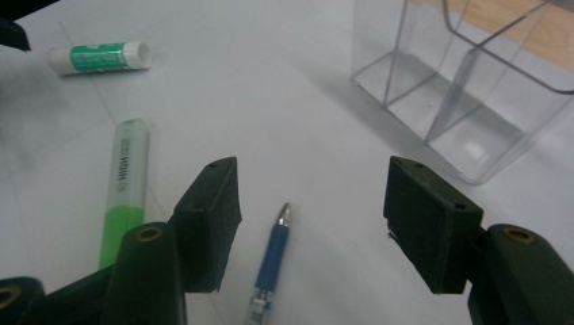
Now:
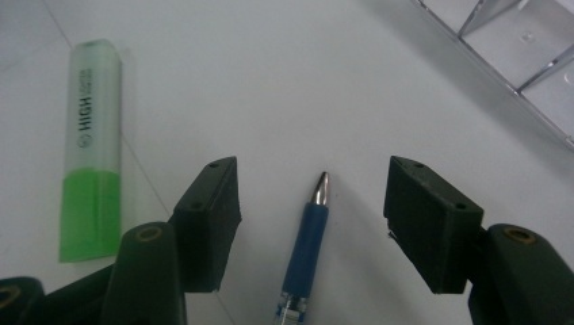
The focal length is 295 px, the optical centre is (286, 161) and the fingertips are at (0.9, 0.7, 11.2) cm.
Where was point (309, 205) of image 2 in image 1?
[275, 226]
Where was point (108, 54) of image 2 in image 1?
[141, 128]
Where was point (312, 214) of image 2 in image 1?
[277, 232]
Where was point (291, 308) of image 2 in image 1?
[260, 298]
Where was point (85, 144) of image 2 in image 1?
[122, 189]
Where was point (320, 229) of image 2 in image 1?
[282, 242]
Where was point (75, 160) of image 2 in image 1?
[114, 200]
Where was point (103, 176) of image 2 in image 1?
[132, 211]
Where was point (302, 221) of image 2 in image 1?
[270, 237]
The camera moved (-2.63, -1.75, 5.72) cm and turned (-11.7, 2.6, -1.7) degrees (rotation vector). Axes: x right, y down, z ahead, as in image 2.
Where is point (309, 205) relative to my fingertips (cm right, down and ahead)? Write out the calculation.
Same point in image 1: (275, 226)
Lens distortion: small
Corrected for the turn = (275, 226) rotated by (11.7, -2.6, 1.7) degrees = (261, 164)
Disparity in x = 261 - 309 = -48 px
Pixels from centre = 261 - 286 = -25 px
Depth = (focal length × move right - pixels from centre × move ahead) / disparity = (295 × (-2.63) - (-25) × 5.72) / (-48) = (-775.85 - (-143)) / (-48) = -632.85 / (-48) = 13.2 cm
Right of the camera = (x - centre x) × depth / focal length = (309 - 286) × 13.2 / 295 = 1.0 cm
Down from the camera = (y - centre y) × depth / focal length = (205 - 161) × 13.2 / 295 = 2.0 cm
From the fingertips = (right, down, depth) - fingertips = (1.0, 2.0, 13.2) - (0.9, 0.7, 11.2) = (0.1, 1.3, 2.0) cm
Would closing now pinch that exact spot? no
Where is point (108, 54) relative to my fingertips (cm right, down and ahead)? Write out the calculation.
Same point in image 1: (141, 128)
Lens distortion: small
Corrected for the turn = (141, 128) rotated by (11.7, -2.6, 1.7) degrees = (119, 58)
Disparity in x = 119 - 108 = 11 px
Pixels from centre = 119 - 286 = -167 px
Depth = (focal length × move right - pixels from centre × move ahead) / disparity = (295 × (-2.63) - (-167) × 5.72) / 11 = (-775.85 - (-955.24)) / 11 = 179.39 / 11 = 16.3 cm
Right of the camera = (x - centre x) × depth / focal length = (108 - 286) × 16.3 / 295 = -9.8 cm
Down from the camera = (y - centre y) × depth / focal length = (54 - 161) × 16.3 / 295 = -5.9 cm
From the fingertips = (right, down, depth) - fingertips = (-9.8, -5.9, 16.3) - (0.9, 0.7, 11.2) = (-10.7, -6.6, 5.1) cm
Would closing now pinch that exact spot? no
